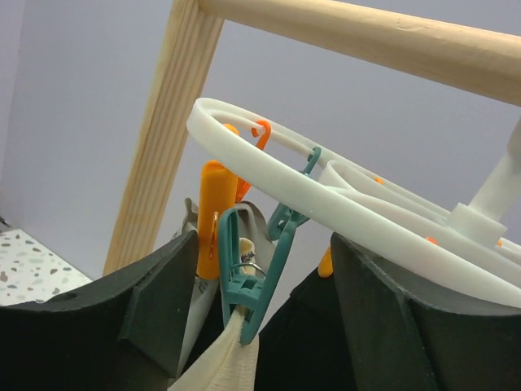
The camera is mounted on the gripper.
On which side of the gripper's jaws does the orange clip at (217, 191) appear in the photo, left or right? left
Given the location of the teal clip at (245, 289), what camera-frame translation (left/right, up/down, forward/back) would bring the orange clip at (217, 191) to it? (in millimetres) right: 12, down: 44, forward: 0
